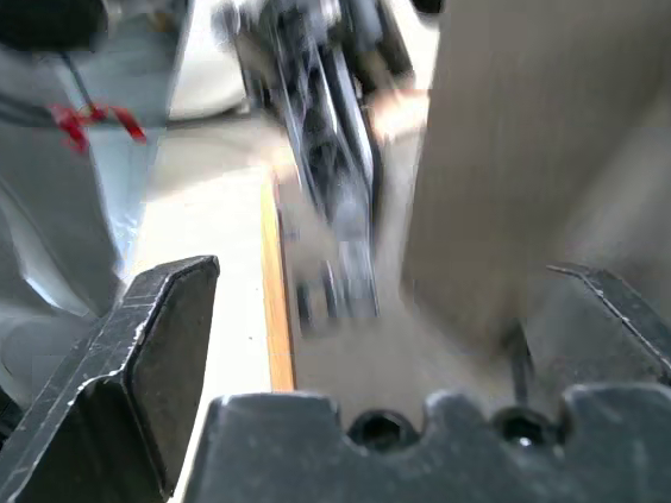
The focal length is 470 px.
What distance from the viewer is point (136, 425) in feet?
0.198

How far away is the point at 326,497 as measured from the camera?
43mm

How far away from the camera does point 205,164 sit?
1.077 feet

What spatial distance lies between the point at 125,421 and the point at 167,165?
298mm

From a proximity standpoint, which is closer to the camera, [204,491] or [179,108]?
[204,491]

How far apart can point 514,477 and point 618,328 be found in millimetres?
39

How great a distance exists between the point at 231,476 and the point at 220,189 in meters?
0.280

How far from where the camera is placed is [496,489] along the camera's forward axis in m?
0.044

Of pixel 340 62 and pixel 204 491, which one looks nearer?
pixel 204 491

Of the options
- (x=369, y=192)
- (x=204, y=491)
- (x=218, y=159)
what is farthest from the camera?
(x=218, y=159)

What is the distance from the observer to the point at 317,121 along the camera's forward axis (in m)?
0.150

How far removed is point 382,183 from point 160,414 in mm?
96

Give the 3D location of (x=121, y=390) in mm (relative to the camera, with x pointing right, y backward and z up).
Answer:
(-26, -57, -17)

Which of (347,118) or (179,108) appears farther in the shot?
(179,108)

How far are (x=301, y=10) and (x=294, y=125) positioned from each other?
44mm

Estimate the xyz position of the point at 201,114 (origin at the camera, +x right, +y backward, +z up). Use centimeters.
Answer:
(-10.5, -36.9, 10.8)

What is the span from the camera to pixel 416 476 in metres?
0.046

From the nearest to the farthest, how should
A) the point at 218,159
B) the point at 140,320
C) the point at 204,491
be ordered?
1. the point at 204,491
2. the point at 140,320
3. the point at 218,159

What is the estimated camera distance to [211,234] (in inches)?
11.18

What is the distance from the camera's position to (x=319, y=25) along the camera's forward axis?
0.158 meters

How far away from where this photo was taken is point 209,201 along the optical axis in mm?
303

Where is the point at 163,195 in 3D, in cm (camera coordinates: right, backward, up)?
(-11.4, -31.0, 3.7)

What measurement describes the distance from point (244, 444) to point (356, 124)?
0.371 feet
